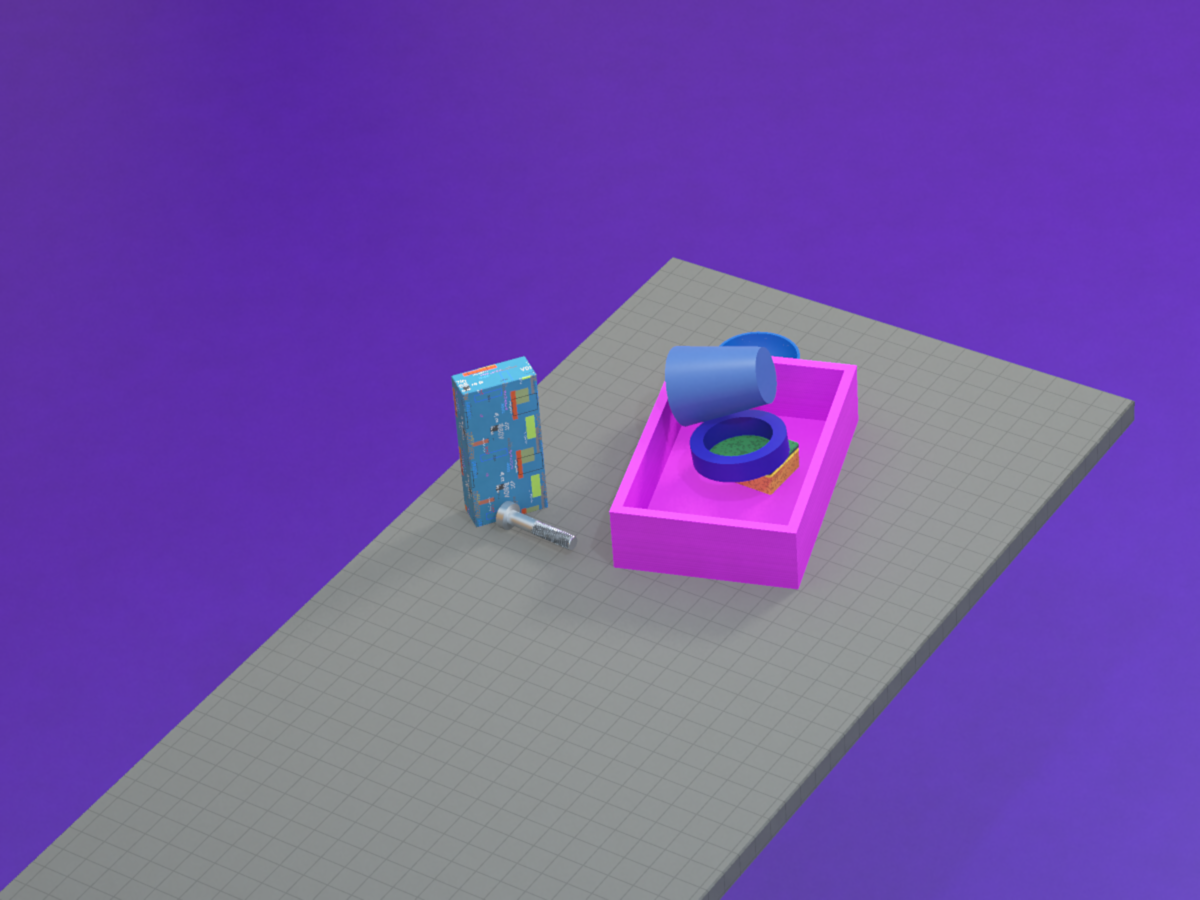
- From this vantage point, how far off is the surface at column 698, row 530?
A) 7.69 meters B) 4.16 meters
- B
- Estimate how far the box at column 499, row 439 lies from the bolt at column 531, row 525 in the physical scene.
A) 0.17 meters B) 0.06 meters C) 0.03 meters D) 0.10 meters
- D
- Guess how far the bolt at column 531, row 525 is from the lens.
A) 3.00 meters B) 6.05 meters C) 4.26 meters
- C
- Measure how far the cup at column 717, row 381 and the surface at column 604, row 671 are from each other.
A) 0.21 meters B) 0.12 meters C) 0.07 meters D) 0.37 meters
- D
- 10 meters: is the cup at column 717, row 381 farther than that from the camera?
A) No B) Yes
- A
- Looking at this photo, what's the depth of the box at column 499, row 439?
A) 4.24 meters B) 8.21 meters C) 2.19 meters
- A
